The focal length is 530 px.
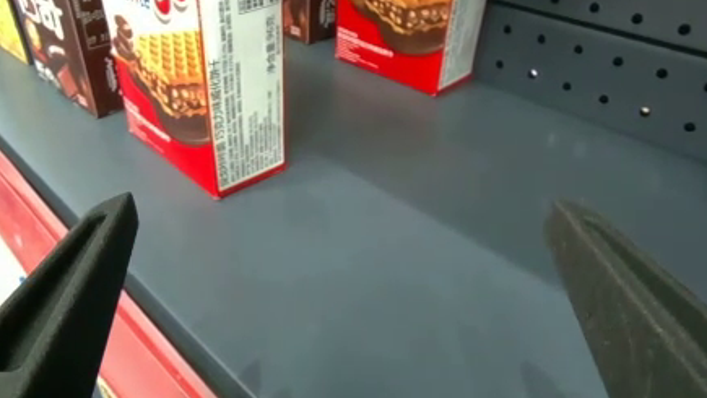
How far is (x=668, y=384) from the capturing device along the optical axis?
83 millimetres

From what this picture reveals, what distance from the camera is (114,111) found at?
0.30m

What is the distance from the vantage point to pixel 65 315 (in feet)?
0.26

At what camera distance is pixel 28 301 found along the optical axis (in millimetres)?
82

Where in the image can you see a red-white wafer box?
(195,49)

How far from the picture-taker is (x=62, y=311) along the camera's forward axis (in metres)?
0.08

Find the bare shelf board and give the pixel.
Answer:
[421,276]

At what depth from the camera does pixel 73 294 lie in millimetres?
84

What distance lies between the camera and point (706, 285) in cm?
21.2
